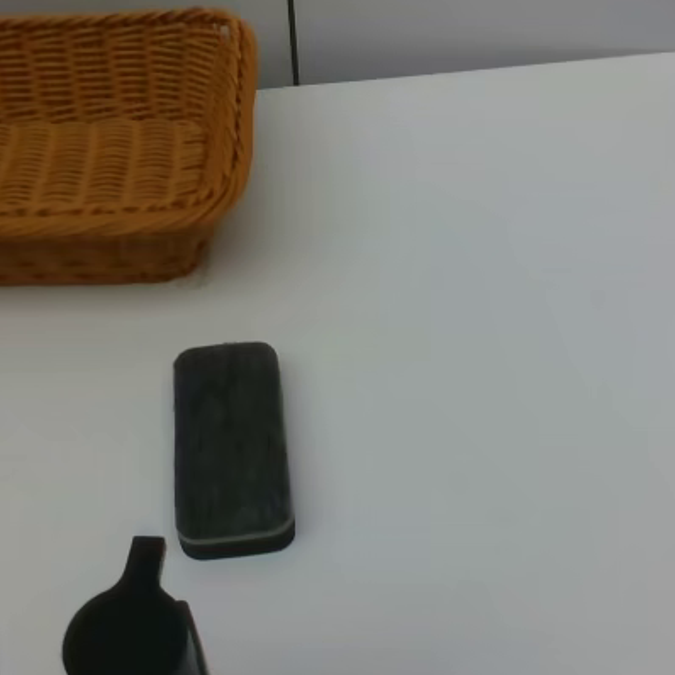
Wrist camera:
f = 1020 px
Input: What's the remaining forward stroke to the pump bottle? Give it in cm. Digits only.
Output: 10.8
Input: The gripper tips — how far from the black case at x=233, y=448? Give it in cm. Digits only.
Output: 33.0
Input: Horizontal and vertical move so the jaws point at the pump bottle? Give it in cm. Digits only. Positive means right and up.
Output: [-4.9, -8.6]
